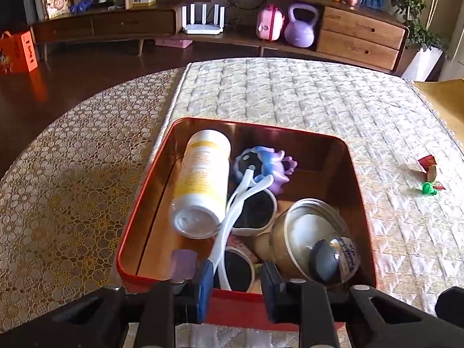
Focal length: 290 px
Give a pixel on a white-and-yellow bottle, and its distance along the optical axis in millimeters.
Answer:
201,179, 228 mm
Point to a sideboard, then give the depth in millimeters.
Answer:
240,37, 1549 mm
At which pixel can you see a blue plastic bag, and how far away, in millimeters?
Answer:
No blue plastic bag in this image
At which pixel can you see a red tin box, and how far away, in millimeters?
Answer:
146,191, 228 mm
